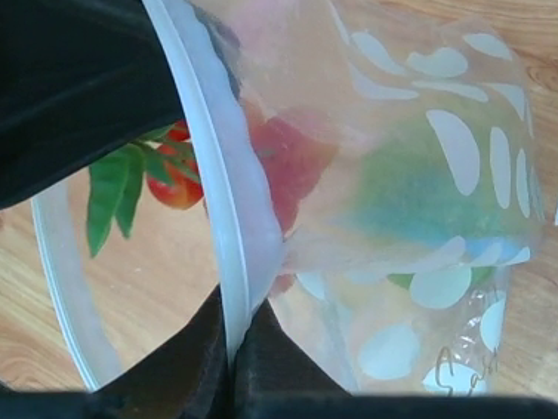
The camera is separated from the spot at pixel <105, 114> by 5.7 inches.
Measured in 3D, the distance from the spot at pixel <5, 342> to the spot at pixel <99, 86> is 15.6 inches.
The segment joining the spot at pixel <548, 36> and the spot at pixel <105, 114> has a length of 11.3 inches.
Along the camera's viewing axis, the spot at pixel <210, 407> is 2.9 inches out.
The spot at pixel <202, 120> sits 4.1 inches from the camera.
